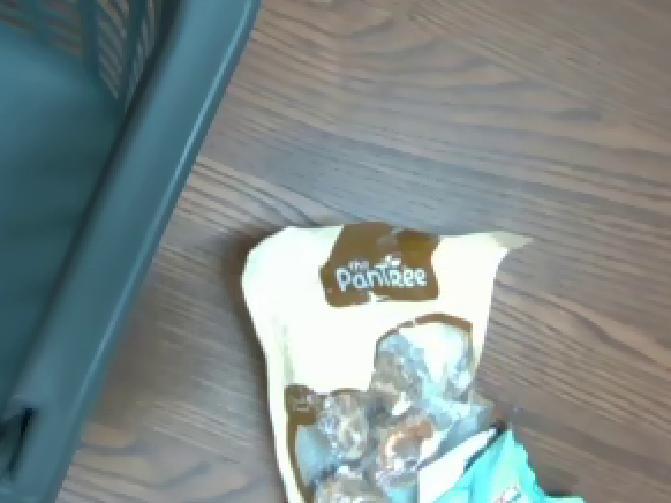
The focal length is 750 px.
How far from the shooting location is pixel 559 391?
0.470 meters

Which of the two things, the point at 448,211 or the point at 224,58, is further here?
the point at 448,211

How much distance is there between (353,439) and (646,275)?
8.60 inches

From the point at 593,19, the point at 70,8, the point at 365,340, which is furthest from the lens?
the point at 593,19

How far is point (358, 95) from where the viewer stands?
17.67 inches

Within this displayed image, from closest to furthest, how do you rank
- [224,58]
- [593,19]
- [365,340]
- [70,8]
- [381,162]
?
[224,58]
[70,8]
[365,340]
[381,162]
[593,19]

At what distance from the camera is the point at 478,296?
0.433m

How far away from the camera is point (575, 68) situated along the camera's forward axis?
0.477 meters

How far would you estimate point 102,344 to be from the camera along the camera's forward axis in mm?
148

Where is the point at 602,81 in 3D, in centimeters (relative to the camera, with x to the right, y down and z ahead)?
(17.1, -10.9, 48.1)

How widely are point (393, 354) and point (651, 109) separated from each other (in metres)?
0.238

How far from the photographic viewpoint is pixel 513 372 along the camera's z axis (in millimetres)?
464

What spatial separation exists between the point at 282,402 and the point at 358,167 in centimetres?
14.5

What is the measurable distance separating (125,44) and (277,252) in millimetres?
133

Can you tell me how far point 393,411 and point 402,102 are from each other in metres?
0.182

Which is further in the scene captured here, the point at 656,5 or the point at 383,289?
the point at 656,5

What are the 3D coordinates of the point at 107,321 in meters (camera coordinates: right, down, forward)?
(-0.045, 0.014, 0.148)

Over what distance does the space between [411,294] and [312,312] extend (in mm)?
58

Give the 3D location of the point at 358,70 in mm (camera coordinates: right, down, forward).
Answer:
(14, -109, 449)

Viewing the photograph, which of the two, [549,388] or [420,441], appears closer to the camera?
[420,441]

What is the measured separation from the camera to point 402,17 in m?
0.455

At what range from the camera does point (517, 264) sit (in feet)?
1.531

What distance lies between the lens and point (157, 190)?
0.151m
